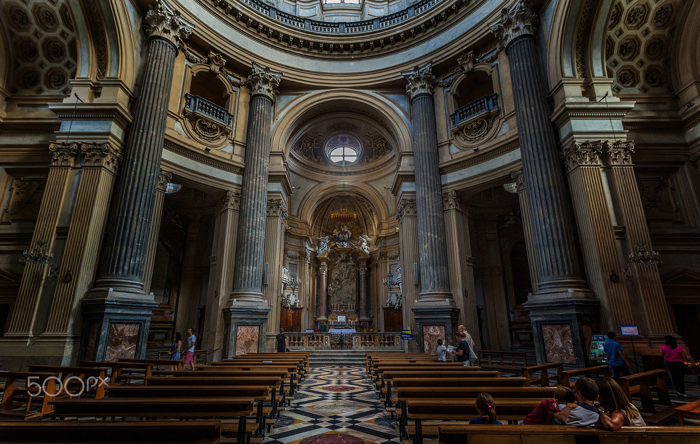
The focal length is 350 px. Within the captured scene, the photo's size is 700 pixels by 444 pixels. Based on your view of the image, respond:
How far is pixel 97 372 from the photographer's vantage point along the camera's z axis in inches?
188

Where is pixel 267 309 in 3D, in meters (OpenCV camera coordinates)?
(-2.68, 2.83, 11.20)

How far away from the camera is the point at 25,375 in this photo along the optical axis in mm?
4238

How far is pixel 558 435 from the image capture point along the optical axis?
202cm

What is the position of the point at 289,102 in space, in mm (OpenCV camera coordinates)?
(-2605, -5124, 14859)

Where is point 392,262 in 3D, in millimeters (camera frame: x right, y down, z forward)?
(2699, 2588, 21875)

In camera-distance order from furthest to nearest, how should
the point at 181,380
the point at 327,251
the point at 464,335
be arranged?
1. the point at 327,251
2. the point at 464,335
3. the point at 181,380

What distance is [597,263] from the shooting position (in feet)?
26.3

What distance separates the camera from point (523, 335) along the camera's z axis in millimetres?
14188

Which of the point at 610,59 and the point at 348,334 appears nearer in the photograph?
the point at 610,59

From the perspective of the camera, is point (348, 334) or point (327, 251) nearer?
point (348, 334)

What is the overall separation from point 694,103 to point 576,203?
4.64 meters

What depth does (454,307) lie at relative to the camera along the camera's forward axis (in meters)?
11.0

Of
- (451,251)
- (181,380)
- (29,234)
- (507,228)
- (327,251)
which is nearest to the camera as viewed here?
(181,380)

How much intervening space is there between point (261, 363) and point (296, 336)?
7495 mm

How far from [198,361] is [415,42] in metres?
14.7

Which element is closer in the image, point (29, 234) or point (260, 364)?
point (260, 364)

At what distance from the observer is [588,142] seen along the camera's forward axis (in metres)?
8.67

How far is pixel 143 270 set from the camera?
927cm

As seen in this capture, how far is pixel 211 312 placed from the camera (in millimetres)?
11641

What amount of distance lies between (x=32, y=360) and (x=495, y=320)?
14.9m

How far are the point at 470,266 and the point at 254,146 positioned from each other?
8.96 metres

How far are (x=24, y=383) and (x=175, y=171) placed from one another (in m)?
6.57
